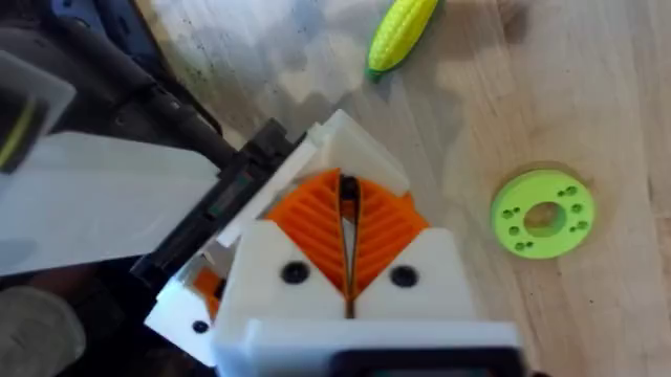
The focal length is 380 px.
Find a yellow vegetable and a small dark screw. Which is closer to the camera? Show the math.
Yellow vegetable: pixel (402, 29), depth ~ 29.8 cm
Small dark screw: pixel (348, 189), depth ~ 18.5 cm
Depths: 18.5 < 29.8
Closer to the camera: small dark screw
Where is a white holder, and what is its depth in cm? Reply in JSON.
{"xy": [351, 141], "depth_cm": 18.3}
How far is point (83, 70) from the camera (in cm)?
17.8
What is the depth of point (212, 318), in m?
0.227
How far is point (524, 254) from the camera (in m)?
0.371
